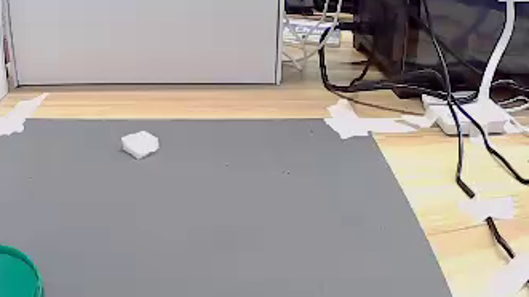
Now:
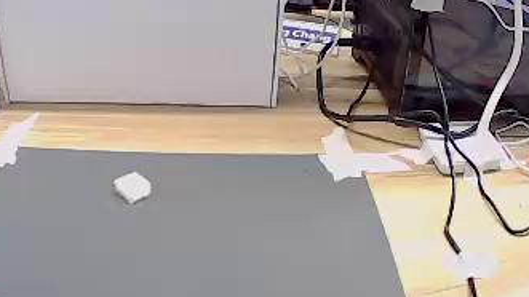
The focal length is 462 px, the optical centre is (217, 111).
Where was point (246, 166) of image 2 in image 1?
[253, 128]
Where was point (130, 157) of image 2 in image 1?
[137, 123]
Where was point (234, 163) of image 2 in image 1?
[241, 126]
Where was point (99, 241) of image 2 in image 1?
[105, 191]
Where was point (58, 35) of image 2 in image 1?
[68, 16]
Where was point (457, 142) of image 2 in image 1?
[461, 106]
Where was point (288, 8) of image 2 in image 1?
[288, 8]
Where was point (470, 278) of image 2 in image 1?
[489, 218]
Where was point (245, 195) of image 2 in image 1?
[253, 150]
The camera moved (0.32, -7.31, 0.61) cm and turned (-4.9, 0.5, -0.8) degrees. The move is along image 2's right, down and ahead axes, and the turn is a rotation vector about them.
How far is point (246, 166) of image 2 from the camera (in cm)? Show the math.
Same point in image 1: (253, 128)
Lens distortion: small
Corrected for the turn = (253, 128) rotated by (4.9, -0.5, 0.8) degrees = (249, 89)
Disparity in y = 89 - 166 = -77 px
Pixels from centre = 89 - 111 = -22 px
Depth = (focal length × move down - pixels from centre × move ahead) / disparity = (462 × (-7.31) - (-22) × 0.61) / (-77) = (-3377.22 - (-13.42)) / (-77) = -3363.8 / (-77) = 43.7 cm
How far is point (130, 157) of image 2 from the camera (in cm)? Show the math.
Same point in image 1: (137, 123)
Lens distortion: small
Corrected for the turn = (137, 123) rotated by (4.9, -0.5, 0.8) degrees = (133, 82)
Disparity in y = 82 - 157 = -75 px
Pixels from centre = 82 - 111 = -29 px
Depth = (focal length × move down - pixels from centre × move ahead) / disparity = (462 × (-7.31) - (-29) × 0.61) / (-75) = (-3377.22 - (-17.69)) / (-75) = -3359.53 / (-75) = 44.8 cm
